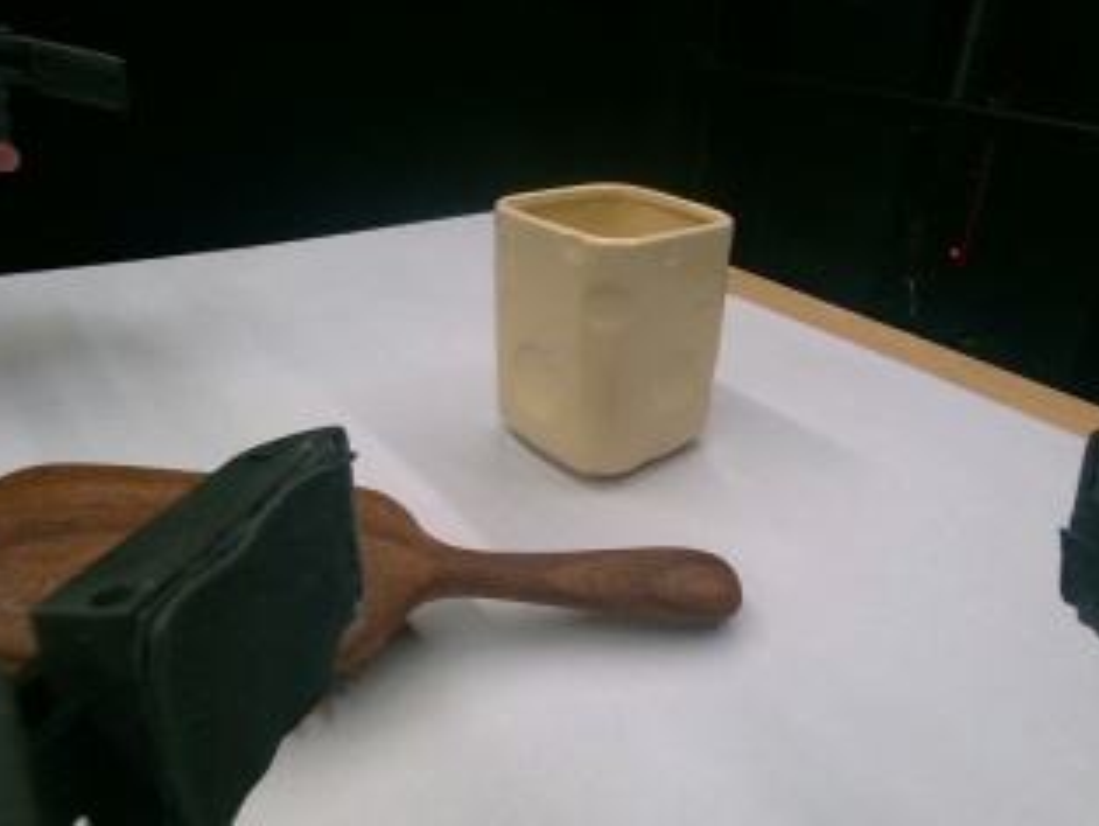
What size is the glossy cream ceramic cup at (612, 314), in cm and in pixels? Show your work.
Actual size ≈ 13.7 cm
Edges: (612, 183), (612, 474)
Size in pixels = 474 − 183 = 291 px
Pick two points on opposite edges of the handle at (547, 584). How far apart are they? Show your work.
Actual size ≈ 9.5 cm
Edges: (435, 584), (736, 584)
Size in pixels = 736 − 435 = 301 px
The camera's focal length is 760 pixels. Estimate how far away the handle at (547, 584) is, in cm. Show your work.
Distance from the camera = focal length × actual size ÷ size in pixels = 760 × 9.5 ÷ 301 = 24.0 cm
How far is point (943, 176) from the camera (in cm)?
175.7
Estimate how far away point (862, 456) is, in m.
0.37
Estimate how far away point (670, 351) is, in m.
0.31
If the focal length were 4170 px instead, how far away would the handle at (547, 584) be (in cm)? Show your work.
Distance from the camera = focal length × actual size ÷ size in pixels = 4170 × 9.5 ÷ 301 = 131.6 cm
